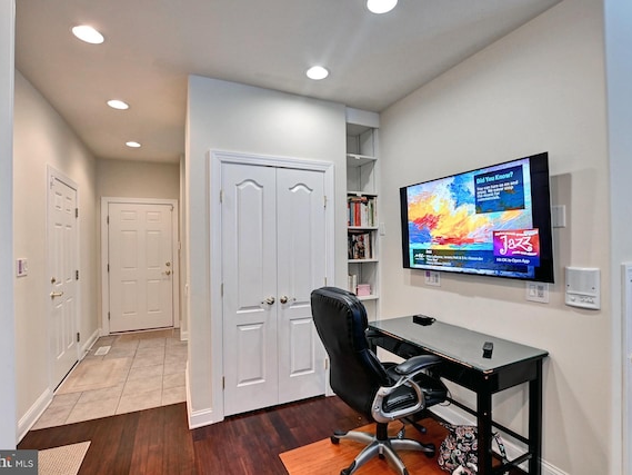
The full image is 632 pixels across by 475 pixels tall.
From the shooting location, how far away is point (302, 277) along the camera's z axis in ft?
9.29

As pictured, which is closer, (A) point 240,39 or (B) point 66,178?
(A) point 240,39

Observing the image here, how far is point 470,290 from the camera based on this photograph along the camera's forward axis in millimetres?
2299

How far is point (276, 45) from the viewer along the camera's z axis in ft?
6.95

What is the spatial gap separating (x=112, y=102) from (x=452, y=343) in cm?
345

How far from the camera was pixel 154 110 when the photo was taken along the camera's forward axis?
125 inches

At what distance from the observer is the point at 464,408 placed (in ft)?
6.23

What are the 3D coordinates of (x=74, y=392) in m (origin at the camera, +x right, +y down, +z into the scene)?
(-2.24, 1.44, 3.02)

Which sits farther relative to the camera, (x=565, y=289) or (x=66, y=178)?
(x=66, y=178)

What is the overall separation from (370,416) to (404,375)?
29 cm

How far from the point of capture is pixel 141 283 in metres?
5.10

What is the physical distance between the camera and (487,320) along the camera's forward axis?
7.18 ft

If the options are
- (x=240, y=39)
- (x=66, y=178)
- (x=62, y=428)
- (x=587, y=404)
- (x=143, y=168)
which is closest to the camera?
(x=587, y=404)

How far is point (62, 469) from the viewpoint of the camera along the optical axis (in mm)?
1983

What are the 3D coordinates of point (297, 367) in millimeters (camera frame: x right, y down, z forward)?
(-164, 1128, 2813)

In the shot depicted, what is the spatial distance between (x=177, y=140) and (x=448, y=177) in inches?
134

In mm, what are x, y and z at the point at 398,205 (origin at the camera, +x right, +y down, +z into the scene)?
(757, -296, 2985)

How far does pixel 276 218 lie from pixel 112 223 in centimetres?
353

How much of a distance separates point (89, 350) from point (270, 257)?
317cm

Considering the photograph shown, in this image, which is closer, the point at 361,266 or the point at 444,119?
the point at 444,119

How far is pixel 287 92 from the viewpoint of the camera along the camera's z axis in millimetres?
2799

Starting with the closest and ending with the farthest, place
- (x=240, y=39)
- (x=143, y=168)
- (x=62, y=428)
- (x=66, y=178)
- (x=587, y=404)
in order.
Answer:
(x=587, y=404), (x=240, y=39), (x=62, y=428), (x=66, y=178), (x=143, y=168)

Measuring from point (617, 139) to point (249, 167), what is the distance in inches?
90.0
